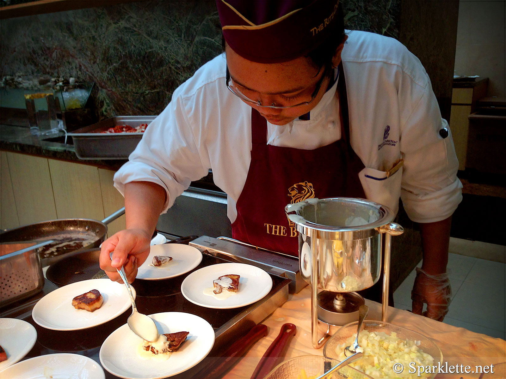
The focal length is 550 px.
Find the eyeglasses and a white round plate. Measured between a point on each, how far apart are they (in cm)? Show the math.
Eyeglasses: pixel (274, 104), depth ≈ 86.7 cm
White round plate: pixel (79, 319), depth ≈ 86.6 cm
Offset in the image plane ≈ 45.6 cm
Depth offset = 86.7 - 86.6 = 0.1 cm
Distance = √(offset in the image plane² + depth offset²) = √(45.6² + 0.1²) = 45.6 cm
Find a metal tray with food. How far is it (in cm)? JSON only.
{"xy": [110, 137], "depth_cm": 185.9}
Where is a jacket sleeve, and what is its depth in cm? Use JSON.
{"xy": [427, 160], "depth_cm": 105.1}
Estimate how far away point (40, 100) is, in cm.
253.2
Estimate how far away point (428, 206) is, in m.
1.076
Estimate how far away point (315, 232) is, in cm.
76.0
